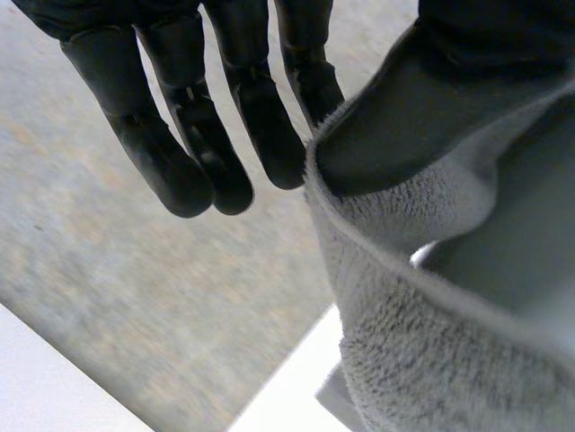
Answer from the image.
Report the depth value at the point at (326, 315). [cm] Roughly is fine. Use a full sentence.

In this image, the depth of the point at (326, 315) is roughly 63 cm.

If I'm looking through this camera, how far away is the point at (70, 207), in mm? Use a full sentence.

From where the picture was taken, the point at (70, 207) is about 590 mm away.

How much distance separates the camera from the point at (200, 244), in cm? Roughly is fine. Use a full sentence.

Seen from the camera, the point at (200, 244) lies at a depth of 62 cm.

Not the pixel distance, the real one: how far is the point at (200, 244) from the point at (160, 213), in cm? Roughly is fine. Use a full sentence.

Between the point at (200, 244) and the point at (160, 213), the distance is 9 cm.

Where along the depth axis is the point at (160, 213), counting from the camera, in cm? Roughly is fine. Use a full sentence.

In camera coordinates, the point at (160, 213) has a depth of 61 cm.

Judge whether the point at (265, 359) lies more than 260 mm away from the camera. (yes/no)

yes

